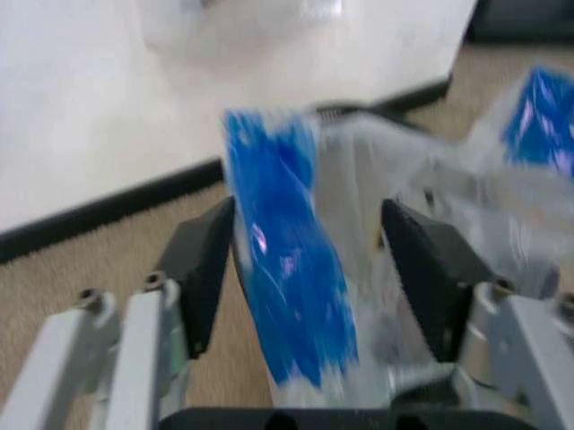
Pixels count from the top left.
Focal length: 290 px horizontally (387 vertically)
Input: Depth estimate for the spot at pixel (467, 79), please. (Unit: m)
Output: 0.778 m, roughly.
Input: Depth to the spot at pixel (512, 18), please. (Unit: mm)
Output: Roughly 861 mm.
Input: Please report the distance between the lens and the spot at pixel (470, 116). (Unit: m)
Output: Roughly 0.710 m.
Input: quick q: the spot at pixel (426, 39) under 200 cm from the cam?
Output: yes
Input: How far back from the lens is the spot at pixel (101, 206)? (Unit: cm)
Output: Close to 52.5 cm.
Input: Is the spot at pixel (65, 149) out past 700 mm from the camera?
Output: no
